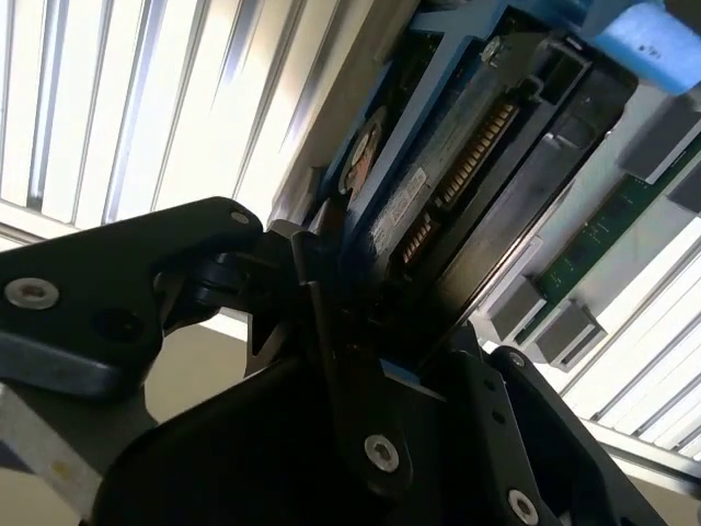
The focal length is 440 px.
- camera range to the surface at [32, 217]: 24.8 centimeters
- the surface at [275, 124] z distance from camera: 21.9 centimeters
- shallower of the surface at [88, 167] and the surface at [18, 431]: the surface at [18, 431]
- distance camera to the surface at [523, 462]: 7.9 centimeters
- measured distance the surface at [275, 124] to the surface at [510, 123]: 15.0 centimeters
